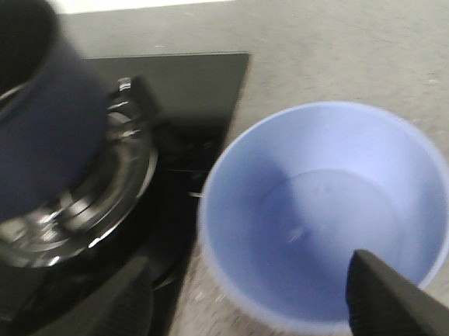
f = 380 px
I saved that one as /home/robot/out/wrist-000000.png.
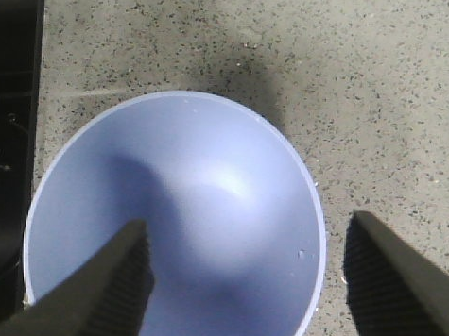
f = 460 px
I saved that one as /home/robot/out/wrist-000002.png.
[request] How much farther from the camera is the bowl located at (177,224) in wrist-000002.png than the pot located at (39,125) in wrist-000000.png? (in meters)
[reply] 0.044 m
